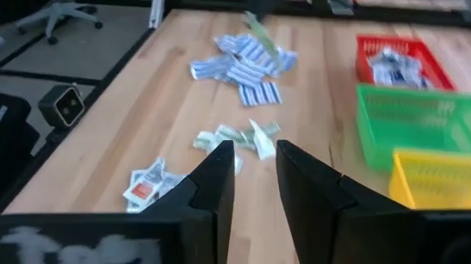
How long is a straight line from the fingertips to the thin white packet at [263, 143]? Answer in a sentence.
The distance separating the thin white packet at [263, 143] from the fingertips is 27.1 centimeters.

Is the fingertip distance to the yellow bin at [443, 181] shorter than 10 centimeters? (yes/no)
No

